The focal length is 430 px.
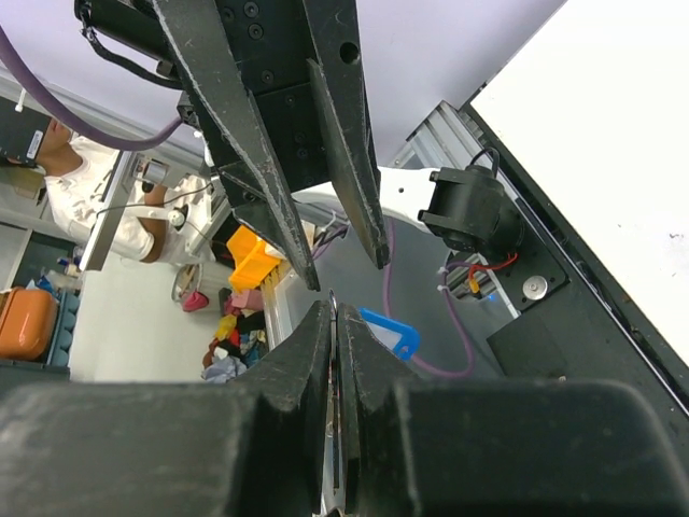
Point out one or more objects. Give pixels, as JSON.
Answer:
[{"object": "keyring", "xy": [332, 301]}]

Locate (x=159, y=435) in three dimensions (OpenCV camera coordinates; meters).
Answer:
(-0.013, 0.013, 0.030)

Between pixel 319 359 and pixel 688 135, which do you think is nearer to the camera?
pixel 319 359

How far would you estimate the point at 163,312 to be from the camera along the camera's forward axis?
2586mm

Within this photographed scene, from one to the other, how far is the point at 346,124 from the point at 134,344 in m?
2.540

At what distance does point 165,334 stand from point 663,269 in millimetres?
2530

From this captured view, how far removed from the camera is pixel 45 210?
8.280 ft

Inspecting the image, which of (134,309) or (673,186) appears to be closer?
(673,186)

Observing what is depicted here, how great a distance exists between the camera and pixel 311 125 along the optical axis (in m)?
0.196

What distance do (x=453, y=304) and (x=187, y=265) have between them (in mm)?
2436

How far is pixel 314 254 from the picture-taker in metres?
0.870

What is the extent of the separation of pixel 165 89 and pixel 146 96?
2.8cm

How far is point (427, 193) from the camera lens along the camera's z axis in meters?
0.469

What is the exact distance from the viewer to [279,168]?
15.5cm

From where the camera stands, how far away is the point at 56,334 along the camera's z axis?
2.143 m

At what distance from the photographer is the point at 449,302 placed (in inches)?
23.34

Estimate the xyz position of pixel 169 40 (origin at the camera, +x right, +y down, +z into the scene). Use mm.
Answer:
(-61, -76, 148)

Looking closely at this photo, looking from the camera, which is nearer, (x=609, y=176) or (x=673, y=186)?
(x=673, y=186)
